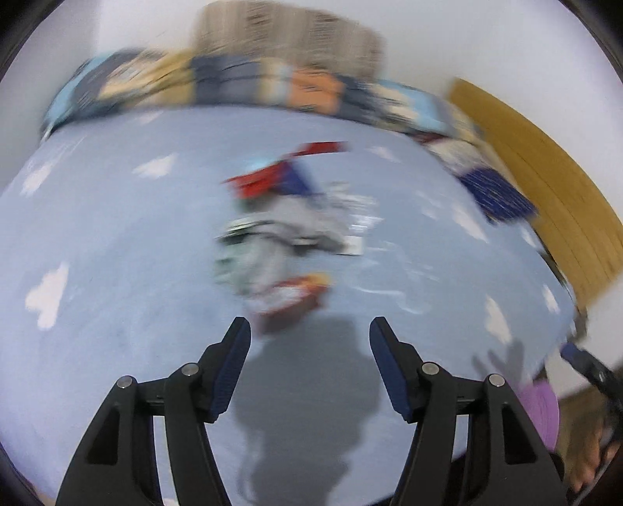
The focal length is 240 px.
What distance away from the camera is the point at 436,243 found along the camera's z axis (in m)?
0.408

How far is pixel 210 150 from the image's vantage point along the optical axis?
0.411 meters

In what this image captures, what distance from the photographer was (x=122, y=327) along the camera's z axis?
0.599 ft

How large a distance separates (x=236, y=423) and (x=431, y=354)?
23.9cm

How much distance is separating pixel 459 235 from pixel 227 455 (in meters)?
0.558

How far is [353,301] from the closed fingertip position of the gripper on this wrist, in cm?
16.0

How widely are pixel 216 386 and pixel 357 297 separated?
23.6 cm

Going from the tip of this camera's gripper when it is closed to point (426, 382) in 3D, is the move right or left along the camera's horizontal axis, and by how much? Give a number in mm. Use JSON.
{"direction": "right", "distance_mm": 39}

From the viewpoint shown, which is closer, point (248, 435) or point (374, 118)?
point (248, 435)

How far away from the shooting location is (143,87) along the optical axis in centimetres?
43.7

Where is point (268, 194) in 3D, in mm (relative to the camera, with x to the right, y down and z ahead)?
(-45, -68, 243)

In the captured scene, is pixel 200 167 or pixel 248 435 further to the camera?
pixel 200 167

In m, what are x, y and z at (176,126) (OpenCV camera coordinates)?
(-0.331, -0.327, 0.456)

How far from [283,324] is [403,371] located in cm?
18.0

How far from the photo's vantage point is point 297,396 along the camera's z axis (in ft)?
0.647

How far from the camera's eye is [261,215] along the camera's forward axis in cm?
23.2

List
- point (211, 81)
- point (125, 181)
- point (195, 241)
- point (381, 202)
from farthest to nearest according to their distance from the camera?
point (211, 81), point (381, 202), point (125, 181), point (195, 241)

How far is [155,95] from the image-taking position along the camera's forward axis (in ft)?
1.589

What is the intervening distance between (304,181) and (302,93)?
547mm

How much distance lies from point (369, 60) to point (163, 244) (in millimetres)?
997

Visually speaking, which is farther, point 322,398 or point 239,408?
point 322,398

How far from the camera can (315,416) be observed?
0.189 meters

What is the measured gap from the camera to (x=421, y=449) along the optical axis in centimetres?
4.0

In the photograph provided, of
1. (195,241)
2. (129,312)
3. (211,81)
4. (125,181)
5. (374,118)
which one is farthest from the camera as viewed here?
(374,118)

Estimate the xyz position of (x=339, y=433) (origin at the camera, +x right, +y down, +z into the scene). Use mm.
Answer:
(28, 166, 183)

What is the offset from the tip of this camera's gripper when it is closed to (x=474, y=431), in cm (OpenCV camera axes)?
(5.5, 2.2, -8.1)

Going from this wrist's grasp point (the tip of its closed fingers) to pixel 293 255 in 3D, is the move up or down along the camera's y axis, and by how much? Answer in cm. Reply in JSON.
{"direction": "up", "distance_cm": 4.0}
